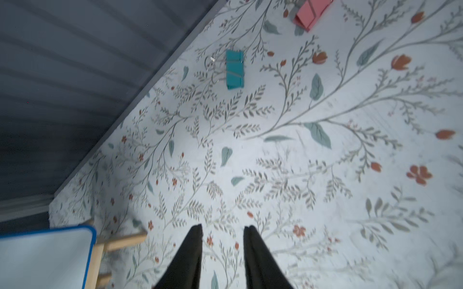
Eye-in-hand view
To bring the camera into contact with one of the wooden easel or the pink binder clip at (311,11), which needs less travel?
1. the wooden easel
2. the pink binder clip
2. the pink binder clip
Printing this photo line by line beginning at the top, would the pink binder clip at (311,11) start printing earlier than the teal binder clip at (234,60)?
1. yes
2. no
1. yes
Which way should I slide the crop box to centre the wooden easel, left or right?
1. left
2. right
1. left
If a portrait-mode effect kept the foreground crisp and blurred the background, which of the pink binder clip at (311,11) or the wooden easel would end up sharper?
1. the pink binder clip
2. the wooden easel
1. the pink binder clip
Suppose a camera move to centre the wooden easel is too large. Which side of centre will the wooden easel end up on, right or left?
1. left
2. right
2. right
In this frame rotated by 180 degrees, is the teal binder clip at (234,60) to the right or left of the pink binder clip at (311,11)?
1. left
2. right
2. right
